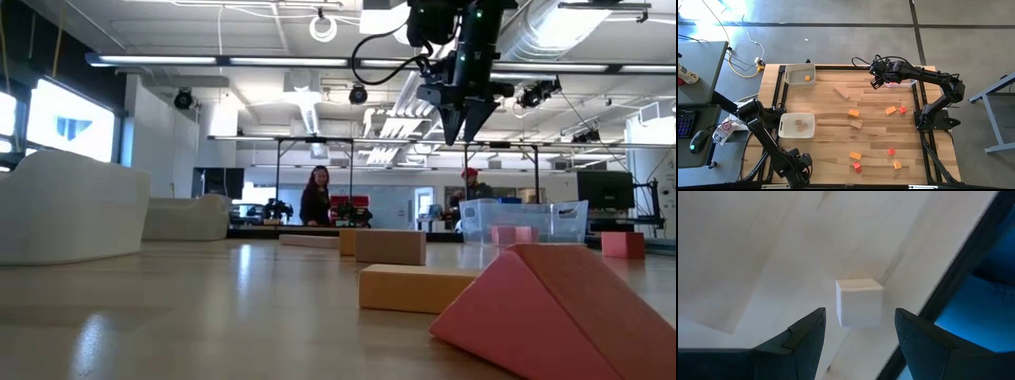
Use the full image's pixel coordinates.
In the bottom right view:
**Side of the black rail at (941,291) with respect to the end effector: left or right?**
That's right.

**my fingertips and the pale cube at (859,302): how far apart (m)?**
roughly 0.011 meters

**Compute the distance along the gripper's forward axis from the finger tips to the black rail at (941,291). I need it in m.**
The black rail at (941,291): 0.053 meters.

